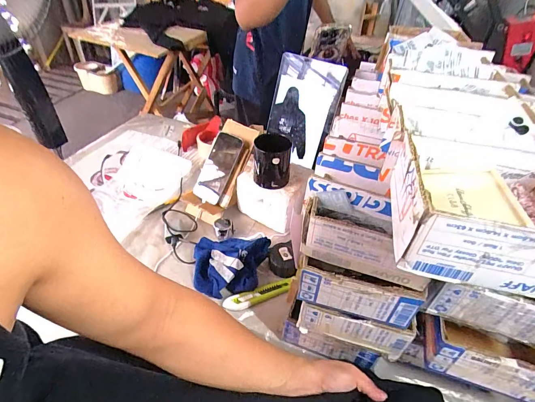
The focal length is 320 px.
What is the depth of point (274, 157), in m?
0.659
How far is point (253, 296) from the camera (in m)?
0.609
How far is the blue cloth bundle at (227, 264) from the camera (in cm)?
64.8
